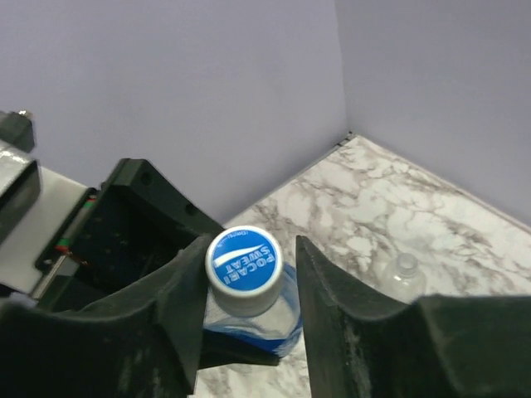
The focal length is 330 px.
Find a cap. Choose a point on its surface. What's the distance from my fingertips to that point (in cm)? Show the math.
Where the fingertips would meet: pixel (255, 244), depth ≈ 14.9 cm
Cap: pixel (244, 264), depth ≈ 12.5 cm
Forward = object depth - fingertip depth = 12.5 - 14.9 = -2.4 cm
Right of the fingertips ≈ -0.3 cm
Down from the fingertips ≈ 0.5 cm
Total distance = sqrt(forward^2 + right^2 + down^2) = sqrt((-2.4)^2 + (-0.3)^2 + 0.5^2) = 2.5 cm
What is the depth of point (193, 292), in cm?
11.3
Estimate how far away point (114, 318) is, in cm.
6.1
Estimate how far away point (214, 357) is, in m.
0.186
